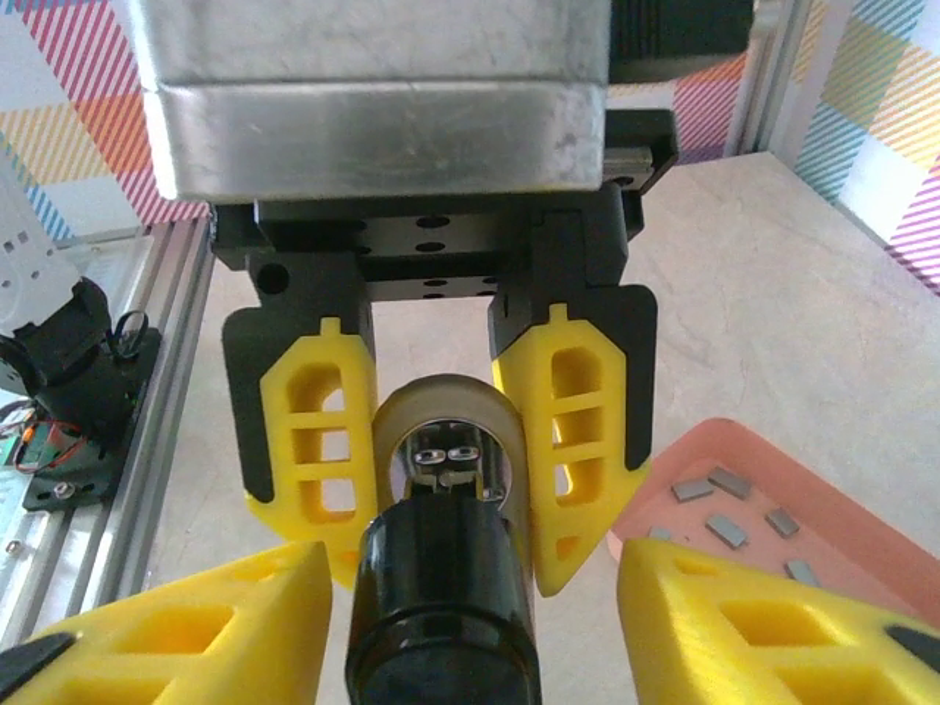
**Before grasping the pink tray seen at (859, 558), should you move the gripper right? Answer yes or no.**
Yes

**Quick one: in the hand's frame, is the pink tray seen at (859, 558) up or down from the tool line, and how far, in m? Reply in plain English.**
The up/down offset of the pink tray seen at (859, 558) from the tool axis, in the end effector's frame, is 0.207m down.

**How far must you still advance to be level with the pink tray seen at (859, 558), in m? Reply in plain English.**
To be level with the pink tray seen at (859, 558), the gripper must still advance 0.205m.

